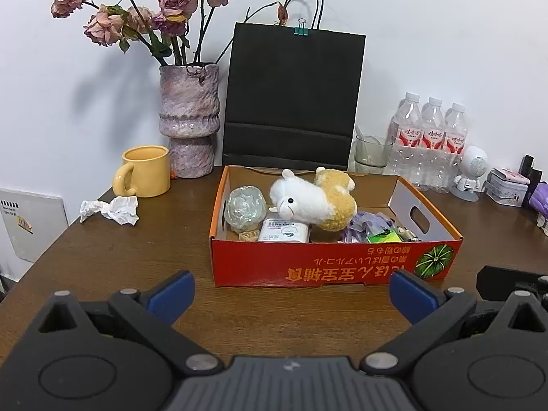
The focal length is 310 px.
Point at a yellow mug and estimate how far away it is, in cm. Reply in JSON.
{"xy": [145, 171], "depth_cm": 51.4}
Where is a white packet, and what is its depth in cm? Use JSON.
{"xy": [284, 230], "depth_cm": 39.8}
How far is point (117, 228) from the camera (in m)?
0.435
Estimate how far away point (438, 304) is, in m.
0.095
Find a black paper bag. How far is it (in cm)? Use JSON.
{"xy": [292, 99], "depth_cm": 56.4}
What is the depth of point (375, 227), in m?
0.417
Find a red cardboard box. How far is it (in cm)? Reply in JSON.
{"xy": [331, 265], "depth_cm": 35.5}
